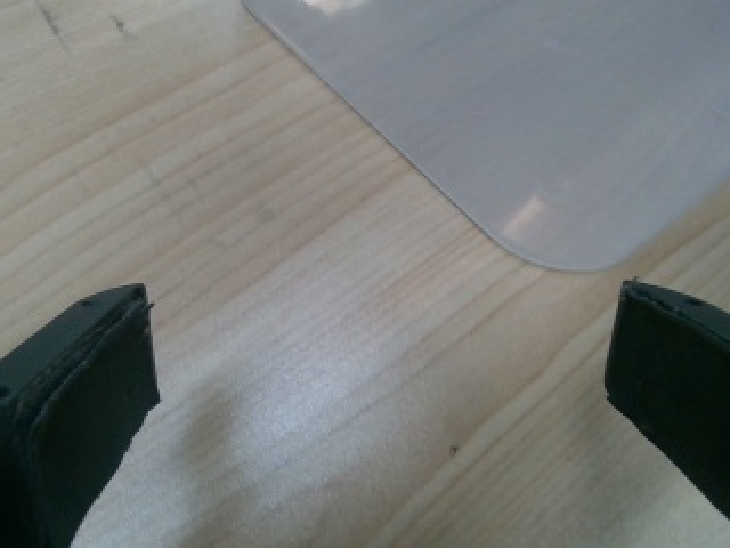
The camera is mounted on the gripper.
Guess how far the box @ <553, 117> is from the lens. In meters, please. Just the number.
0.164
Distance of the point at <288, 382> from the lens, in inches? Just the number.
4.8
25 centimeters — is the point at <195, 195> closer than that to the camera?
Yes.
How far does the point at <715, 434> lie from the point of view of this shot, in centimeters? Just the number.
7.5
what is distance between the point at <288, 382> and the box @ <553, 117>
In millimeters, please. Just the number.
119
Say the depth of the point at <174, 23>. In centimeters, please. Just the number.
17.5
